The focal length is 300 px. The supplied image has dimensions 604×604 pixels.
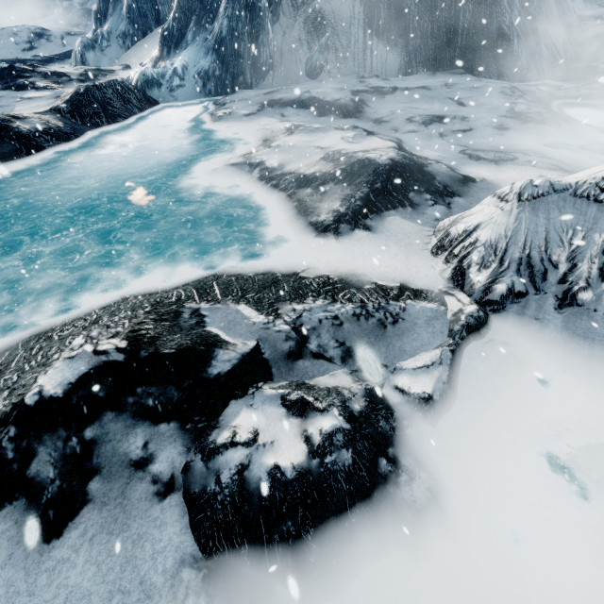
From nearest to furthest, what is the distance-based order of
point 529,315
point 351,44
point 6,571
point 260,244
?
point 6,571, point 529,315, point 260,244, point 351,44

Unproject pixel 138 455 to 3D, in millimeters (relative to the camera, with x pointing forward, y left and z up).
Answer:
(2785, 1510, -1414)

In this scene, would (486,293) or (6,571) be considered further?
(486,293)

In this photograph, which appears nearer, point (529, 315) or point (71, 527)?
point (71, 527)

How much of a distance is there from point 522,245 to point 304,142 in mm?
7293

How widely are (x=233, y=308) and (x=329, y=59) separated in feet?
65.5

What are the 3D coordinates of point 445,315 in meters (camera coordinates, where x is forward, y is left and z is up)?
(4.48, -2.13, -0.20)

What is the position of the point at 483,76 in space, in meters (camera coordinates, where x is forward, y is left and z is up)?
(18.19, -10.94, 13.56)

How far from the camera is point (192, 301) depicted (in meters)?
4.17

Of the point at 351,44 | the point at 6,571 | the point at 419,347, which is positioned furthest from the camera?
the point at 351,44

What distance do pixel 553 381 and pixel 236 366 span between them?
4043 millimetres

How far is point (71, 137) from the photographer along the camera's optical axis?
11445 millimetres

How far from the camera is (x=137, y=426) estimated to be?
289 centimetres

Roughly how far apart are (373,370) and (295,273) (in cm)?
226

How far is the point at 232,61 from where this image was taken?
17016 millimetres

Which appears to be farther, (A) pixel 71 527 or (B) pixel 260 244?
(B) pixel 260 244

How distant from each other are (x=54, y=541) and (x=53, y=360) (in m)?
1.58

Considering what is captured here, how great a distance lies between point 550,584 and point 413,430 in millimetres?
1549

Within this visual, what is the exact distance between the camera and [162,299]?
163 inches

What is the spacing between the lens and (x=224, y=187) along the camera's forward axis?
8.31m

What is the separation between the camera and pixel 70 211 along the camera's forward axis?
7.85 metres

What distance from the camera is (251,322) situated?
13.0 feet

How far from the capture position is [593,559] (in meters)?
2.71
